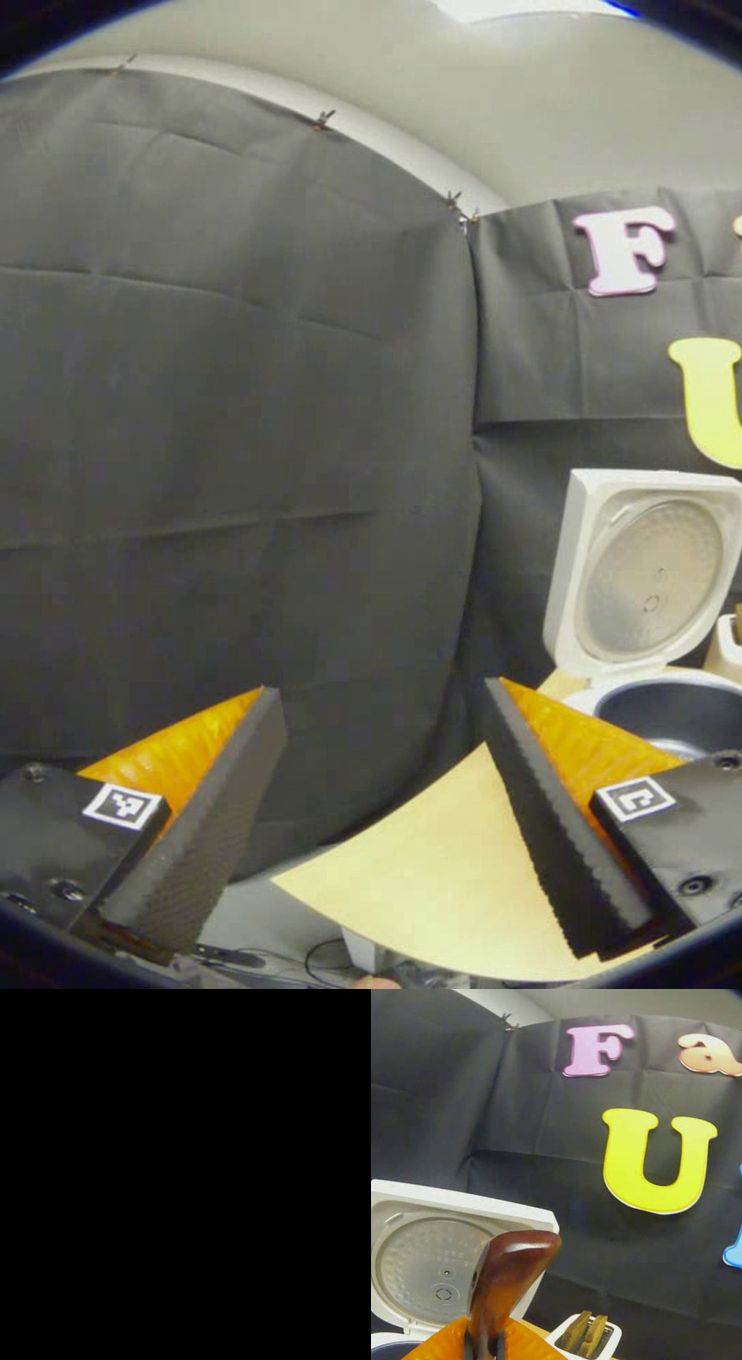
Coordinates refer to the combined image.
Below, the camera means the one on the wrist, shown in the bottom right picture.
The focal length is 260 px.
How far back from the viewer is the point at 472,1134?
3.483ft

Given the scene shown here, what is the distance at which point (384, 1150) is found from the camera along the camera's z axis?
29.04 inches

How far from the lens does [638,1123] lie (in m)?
0.734

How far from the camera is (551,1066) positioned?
0.980 meters

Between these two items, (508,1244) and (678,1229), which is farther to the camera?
(678,1229)

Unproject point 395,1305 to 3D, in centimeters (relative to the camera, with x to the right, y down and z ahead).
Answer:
(-19.1, 18.4, 21.9)

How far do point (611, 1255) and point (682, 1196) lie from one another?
275 mm

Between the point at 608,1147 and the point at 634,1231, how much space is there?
0.940 ft

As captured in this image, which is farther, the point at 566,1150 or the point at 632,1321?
the point at 566,1150

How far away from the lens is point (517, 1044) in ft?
3.730

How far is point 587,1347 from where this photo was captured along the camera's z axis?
30.9 centimetres

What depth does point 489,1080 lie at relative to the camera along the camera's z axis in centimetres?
114.1

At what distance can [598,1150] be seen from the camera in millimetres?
775

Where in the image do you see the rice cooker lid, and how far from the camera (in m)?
(440, 1261), 0.237 m

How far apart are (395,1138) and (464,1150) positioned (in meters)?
0.323

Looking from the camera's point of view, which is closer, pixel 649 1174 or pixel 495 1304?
pixel 495 1304

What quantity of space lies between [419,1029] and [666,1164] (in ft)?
3.567

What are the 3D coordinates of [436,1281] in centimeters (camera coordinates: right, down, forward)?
(-13.4, 14.1, 23.7)
